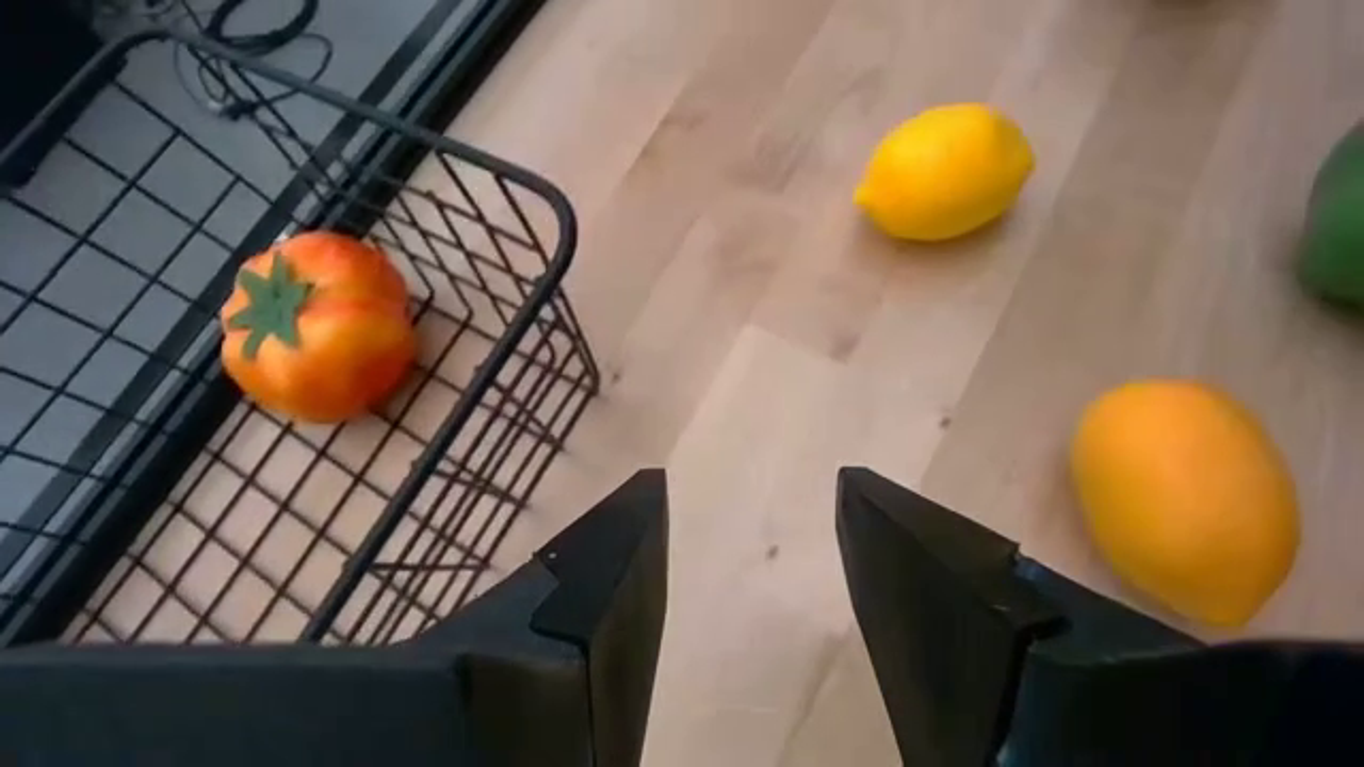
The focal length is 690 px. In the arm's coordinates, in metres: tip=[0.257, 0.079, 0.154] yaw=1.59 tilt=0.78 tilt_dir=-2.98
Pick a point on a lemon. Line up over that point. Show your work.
Lemon: at (949, 169)
Going straight down, the gripper lands at: (780, 617)
Gap right in the picture: about 0.074 m
Gap up in the picture: about 0.157 m
Picture right, in the arm's axes = (cos(yaw), sin(yaw)) = (cos(1.59), sin(1.59)) = (-0.019, 1.000)
Picture up, in the arm's axes = (-sin(yaw), cos(yaw)) = (-1.000, -0.019)
Move = gap right * picture right + gap up * picture up = 0.074 * (-0.019, 1.000) + 0.157 * (-1.000, -0.019) = (-0.158, 0.071) m
Target = tip + move = (0.257, 0.079) + (-0.158, 0.071) = (0.099, 0.150) m
Length of the move = sqrt((-0.158)^2 + 0.071^2) = 0.173 m
Lined up before the move (within 0.02 m)? 0.173 >= 0.02, so no
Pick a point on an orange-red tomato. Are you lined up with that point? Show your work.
Orange-red tomato: at (320, 337)
Going straight down, the gripper lands at: (780, 617)
Gap right in the picture: about -0.174 m
Gap up in the picture: about 0.103 m
Picture right, in the arm's axes = (cos(yaw), sin(yaw)) = (cos(1.59), sin(1.59)) = (-0.019, 1.000)
Picture up, in the arm's axes = (-sin(yaw), cos(yaw)) = (-1.000, -0.019)
Move = gap right * picture right + gap up * picture up = -0.174 * (-0.019, 1.000) + 0.103 * (-1.000, -0.019) = (-0.100, -0.176) m
Target = tip + move = (0.257, 0.079) + (-0.100, -0.176) = (0.157, -0.097) m
Length of the move = sqrt((-0.100)^2 + (-0.176)^2) = 0.202 m
Lined up (within 0.02 m)? 0.202 >= 0.02, so no
